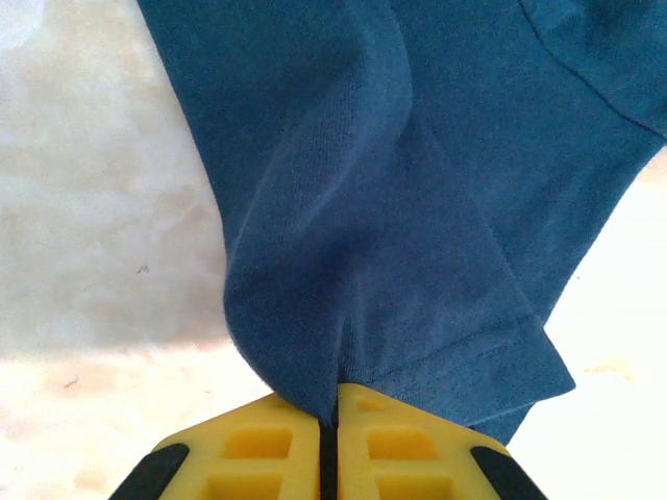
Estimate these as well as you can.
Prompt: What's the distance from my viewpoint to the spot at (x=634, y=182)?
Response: Around 15.1 cm

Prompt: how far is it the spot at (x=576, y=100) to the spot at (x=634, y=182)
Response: Around 4.1 cm

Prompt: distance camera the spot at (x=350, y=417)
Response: Around 7.3 cm

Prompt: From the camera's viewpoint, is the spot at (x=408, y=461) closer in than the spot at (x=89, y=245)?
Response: Yes

